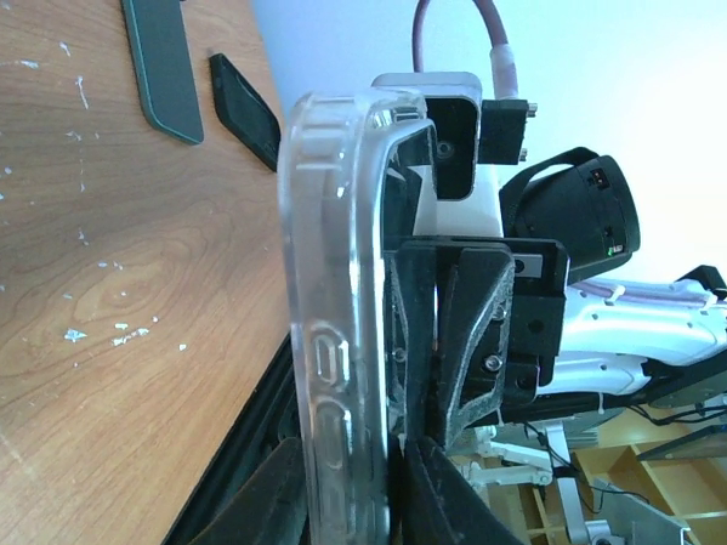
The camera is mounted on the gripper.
what's the side-to-side gap from the fingers to the phone at [153, 21]
Answer in centimetres.
Left 15.4 centimeters

Depth reading at the phone at [153, 21]? Answer in centimetres.
35.4 centimeters

